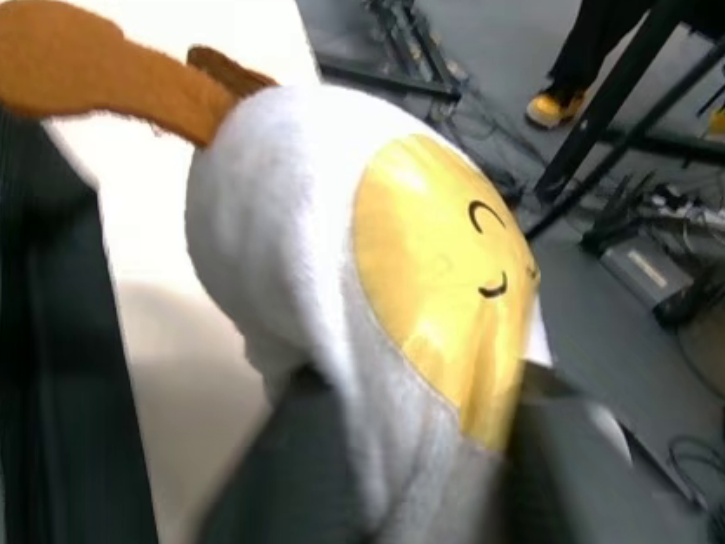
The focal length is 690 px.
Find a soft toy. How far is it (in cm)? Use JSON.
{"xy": [359, 251], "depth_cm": 7.8}
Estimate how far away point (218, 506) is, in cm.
6.7
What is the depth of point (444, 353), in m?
0.077
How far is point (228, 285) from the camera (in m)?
0.091
